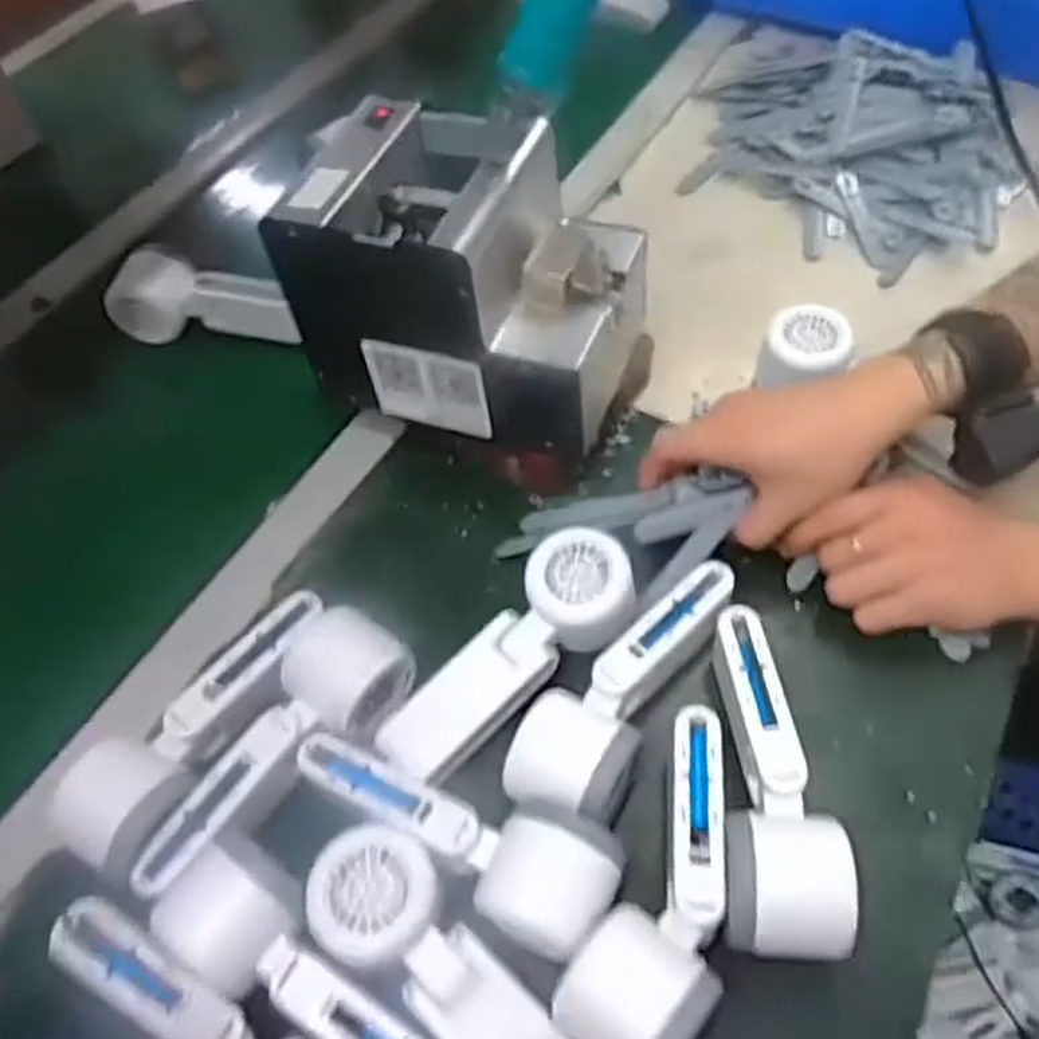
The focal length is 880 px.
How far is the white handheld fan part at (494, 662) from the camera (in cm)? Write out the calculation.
Endpoints: (618, 541), (413, 778)
Physical size: about 17.1 cm
Size in pixels = sqrt((618 - 413)^2 + (778 - 541)^2) = 313 px
Distance from the camera = focal length * physical size / size in pixels = 880 * 17.1 / 313 = 48.1 cm
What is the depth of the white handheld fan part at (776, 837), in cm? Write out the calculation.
Endpoints: (754, 609), (769, 958)
Physical size: about 17.0 cm
Size in pixels = sqrt((769 - 754)^2 + (958 - 609)^2) = 349 px
Distance from the camera = focal length * physical size / size in pixels = 880 * 17.0 / 349 = 42.9 cm
